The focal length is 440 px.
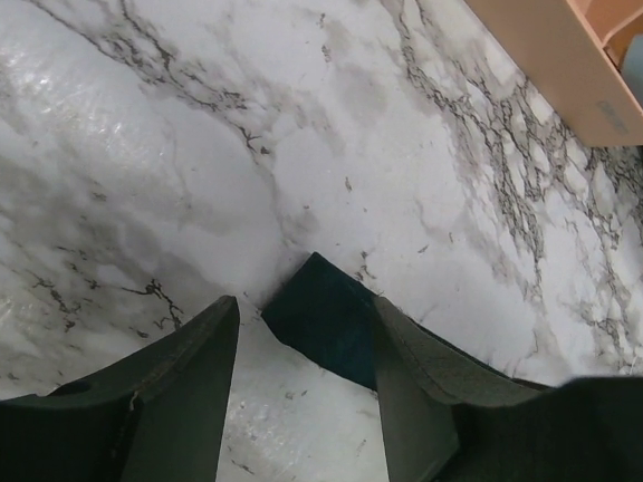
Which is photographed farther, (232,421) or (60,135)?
(232,421)

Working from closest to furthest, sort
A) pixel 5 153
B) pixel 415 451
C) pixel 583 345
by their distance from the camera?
pixel 415 451, pixel 5 153, pixel 583 345

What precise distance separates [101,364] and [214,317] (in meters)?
0.06

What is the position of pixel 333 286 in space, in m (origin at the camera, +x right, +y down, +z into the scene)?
(0.005, 0.019, 0.188)

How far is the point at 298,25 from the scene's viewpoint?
0.562ft

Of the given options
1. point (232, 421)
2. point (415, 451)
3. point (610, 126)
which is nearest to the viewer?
point (415, 451)

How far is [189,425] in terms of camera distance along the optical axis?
93 millimetres

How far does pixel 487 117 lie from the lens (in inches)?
9.03

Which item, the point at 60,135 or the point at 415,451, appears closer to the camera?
the point at 415,451

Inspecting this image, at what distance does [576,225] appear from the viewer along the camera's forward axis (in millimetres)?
284

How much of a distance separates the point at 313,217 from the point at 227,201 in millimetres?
38

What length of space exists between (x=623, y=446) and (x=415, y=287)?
0.19m

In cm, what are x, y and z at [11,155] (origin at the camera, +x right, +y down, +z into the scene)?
(-9.3, -2.6, 13.2)

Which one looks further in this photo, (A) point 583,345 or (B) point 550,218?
(A) point 583,345

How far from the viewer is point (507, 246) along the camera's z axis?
0.826 feet

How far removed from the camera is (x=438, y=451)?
0.07 m

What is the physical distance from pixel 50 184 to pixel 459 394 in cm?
13.4

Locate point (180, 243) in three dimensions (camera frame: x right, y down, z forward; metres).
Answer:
(-0.051, 0.001, 0.160)

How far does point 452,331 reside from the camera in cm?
23.8

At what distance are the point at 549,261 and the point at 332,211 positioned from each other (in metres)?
0.17

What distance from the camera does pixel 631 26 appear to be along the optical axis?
246 millimetres

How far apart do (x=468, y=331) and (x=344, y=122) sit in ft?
0.45

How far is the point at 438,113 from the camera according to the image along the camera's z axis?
212 mm
